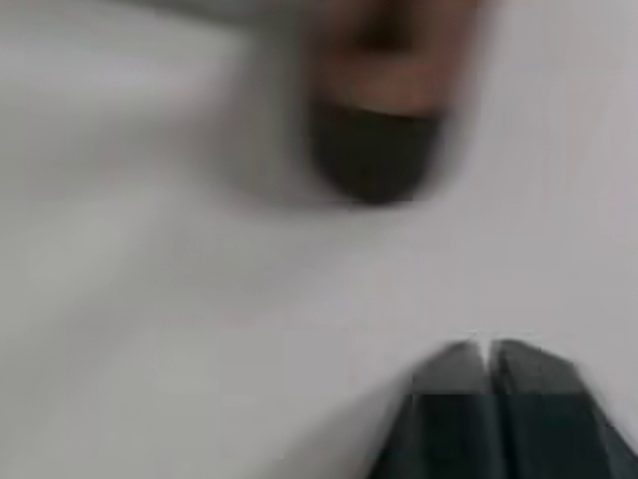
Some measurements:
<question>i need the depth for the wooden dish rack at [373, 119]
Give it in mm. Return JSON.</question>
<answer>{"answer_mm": 98}</answer>
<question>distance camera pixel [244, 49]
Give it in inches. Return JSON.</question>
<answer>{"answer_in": 4.9}</answer>
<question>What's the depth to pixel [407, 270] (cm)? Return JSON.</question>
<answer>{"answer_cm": 10.8}</answer>
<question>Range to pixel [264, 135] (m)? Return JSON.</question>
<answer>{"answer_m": 0.117}</answer>
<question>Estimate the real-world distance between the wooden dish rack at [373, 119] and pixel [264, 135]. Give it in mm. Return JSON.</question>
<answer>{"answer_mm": 24}</answer>
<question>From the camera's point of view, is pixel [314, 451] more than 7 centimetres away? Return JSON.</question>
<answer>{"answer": true}</answer>
